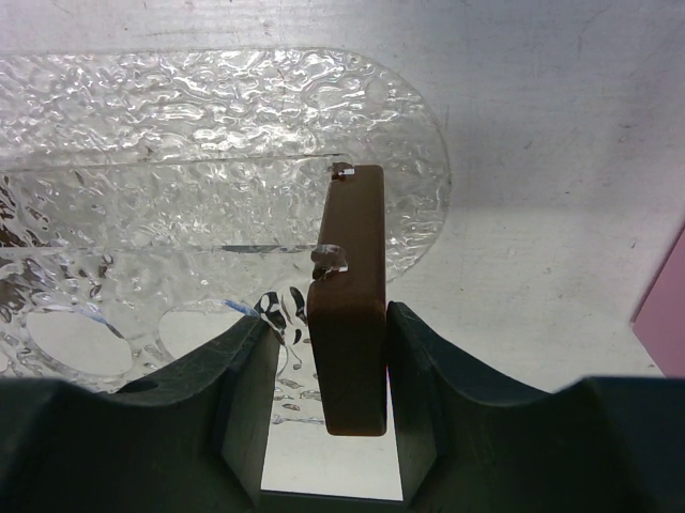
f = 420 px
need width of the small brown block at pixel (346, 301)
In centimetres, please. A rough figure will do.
2
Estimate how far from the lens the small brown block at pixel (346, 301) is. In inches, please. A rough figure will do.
4
